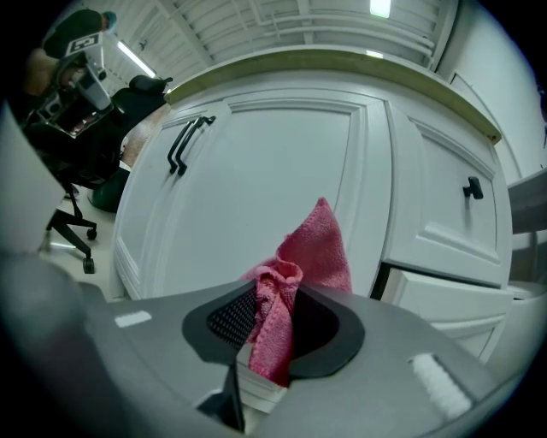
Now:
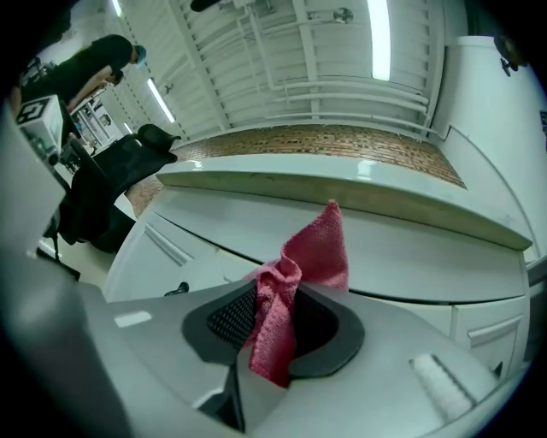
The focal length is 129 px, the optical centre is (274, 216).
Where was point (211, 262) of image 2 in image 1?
[220, 104]
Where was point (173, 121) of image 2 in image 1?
[153, 77]
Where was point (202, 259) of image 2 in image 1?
[214, 106]
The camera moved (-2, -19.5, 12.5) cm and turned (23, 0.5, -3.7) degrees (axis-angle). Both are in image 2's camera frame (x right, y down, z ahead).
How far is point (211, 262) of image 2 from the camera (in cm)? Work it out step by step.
In image 1: (220, 104)
Lens distortion: too large to triangulate
Estimated depth ≈ 14.9 cm
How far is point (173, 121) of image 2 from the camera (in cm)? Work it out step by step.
In image 1: (153, 77)
Lens distortion: too large to triangulate
Estimated depth ≈ 232.7 cm
